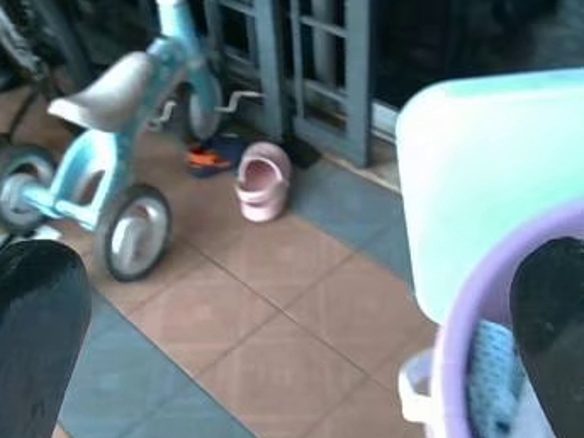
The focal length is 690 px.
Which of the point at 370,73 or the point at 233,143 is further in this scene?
the point at 233,143

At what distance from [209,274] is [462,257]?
0.77 metres

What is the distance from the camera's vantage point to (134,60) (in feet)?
4.05

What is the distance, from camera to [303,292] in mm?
1143

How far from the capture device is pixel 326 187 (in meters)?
1.32

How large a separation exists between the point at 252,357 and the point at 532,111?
2.375 ft

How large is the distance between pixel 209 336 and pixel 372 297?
269mm

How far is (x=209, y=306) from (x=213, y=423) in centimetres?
21.7

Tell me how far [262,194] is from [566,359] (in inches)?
45.87

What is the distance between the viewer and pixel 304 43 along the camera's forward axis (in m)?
1.30

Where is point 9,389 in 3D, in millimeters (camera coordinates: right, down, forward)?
(-30, 18, 72)

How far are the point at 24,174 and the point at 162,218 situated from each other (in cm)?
29.1

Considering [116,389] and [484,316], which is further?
[116,389]

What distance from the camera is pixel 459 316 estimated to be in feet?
1.16

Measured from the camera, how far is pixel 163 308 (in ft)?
3.76

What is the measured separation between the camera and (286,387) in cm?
101.6

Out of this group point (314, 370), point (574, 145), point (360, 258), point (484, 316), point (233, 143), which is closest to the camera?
point (484, 316)

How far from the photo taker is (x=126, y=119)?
1.19 meters

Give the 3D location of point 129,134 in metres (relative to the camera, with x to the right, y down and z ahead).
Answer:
(-0.285, -0.147, 1.211)

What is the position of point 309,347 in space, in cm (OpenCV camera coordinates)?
(2.7, 19.8, 106.4)

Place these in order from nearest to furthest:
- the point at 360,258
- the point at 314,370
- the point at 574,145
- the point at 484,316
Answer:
the point at 484,316, the point at 574,145, the point at 314,370, the point at 360,258

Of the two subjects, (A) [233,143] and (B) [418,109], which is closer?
(B) [418,109]

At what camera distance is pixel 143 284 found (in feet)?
3.89
